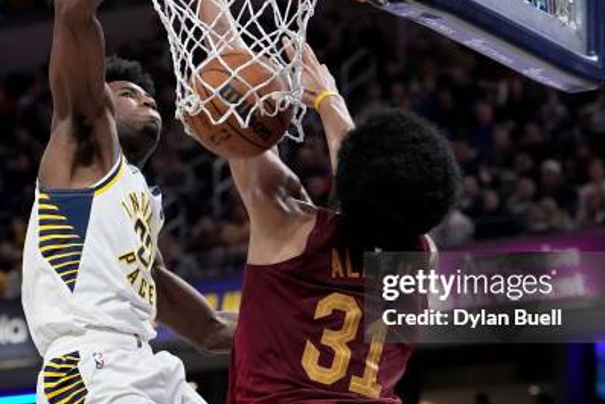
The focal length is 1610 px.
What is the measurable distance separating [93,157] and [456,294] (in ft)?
6.41

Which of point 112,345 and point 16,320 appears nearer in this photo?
point 112,345

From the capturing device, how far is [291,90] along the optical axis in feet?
13.7

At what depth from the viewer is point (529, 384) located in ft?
50.3

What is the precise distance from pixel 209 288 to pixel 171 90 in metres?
3.83

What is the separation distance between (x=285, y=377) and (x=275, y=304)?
18 centimetres

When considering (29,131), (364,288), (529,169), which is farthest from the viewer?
(29,131)

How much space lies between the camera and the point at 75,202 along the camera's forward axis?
447 centimetres

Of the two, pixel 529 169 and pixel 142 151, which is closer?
pixel 142 151

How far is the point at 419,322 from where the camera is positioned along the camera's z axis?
4.08m

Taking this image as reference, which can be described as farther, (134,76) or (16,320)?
(16,320)

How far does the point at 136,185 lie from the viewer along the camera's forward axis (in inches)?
181

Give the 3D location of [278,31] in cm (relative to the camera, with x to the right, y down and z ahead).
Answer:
(-7, -46, 431)

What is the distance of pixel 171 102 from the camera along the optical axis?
632 inches

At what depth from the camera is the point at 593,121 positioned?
13.3m

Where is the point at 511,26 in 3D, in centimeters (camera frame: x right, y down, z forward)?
(56, -47, 436)

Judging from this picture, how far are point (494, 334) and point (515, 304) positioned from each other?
4057 mm

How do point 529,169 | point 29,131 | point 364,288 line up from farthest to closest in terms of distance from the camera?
point 29,131
point 529,169
point 364,288

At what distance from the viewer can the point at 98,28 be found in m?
4.43

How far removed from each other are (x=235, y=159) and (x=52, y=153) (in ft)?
2.39

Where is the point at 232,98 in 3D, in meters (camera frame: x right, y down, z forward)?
(-0.18, -0.26, 4.06)

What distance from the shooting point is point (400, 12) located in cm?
416

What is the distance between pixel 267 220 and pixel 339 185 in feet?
0.72
